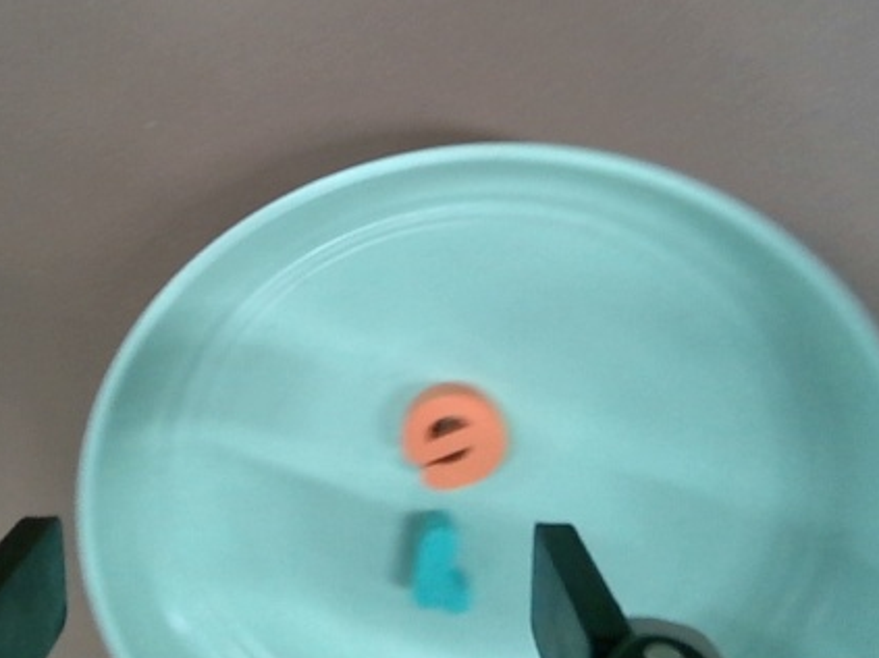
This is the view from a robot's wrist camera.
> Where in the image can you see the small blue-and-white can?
I can't find the small blue-and-white can in this picture.
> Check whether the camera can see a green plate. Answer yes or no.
yes
